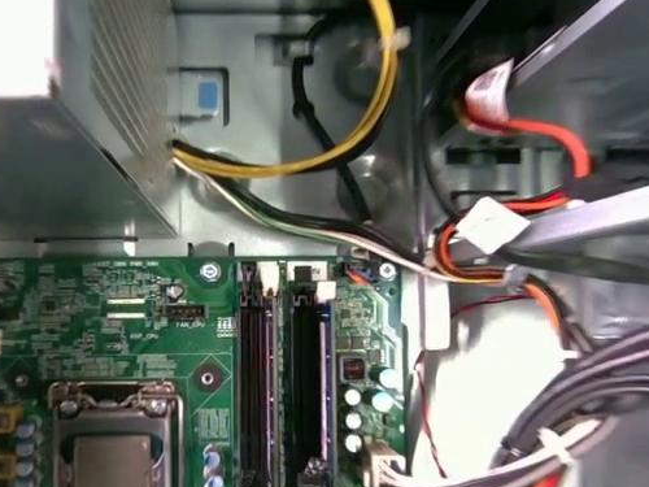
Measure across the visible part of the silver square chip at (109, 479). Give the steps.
True size ≈ 3.1 cm
Edge pixels: (73, 479), (151, 479)
Size in pixels = 151 − 73 = 78 px
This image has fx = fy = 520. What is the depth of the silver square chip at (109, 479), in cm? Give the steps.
Depth = focal length × true size / size in pixels = 520 × 3.1 / 78 = 20.7 cm
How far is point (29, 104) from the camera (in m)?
0.07
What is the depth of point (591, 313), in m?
0.17
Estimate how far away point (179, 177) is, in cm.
22.1
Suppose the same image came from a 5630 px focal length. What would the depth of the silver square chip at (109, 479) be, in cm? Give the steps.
Depth = focal length × true size / size in pixels = 5630 × 3.1 / 78 = 223.8 cm
